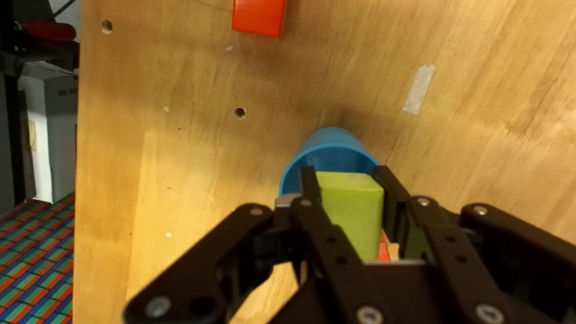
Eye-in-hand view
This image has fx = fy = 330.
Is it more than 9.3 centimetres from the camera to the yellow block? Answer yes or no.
yes

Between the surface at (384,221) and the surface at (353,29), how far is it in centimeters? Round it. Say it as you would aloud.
eighteen centimetres

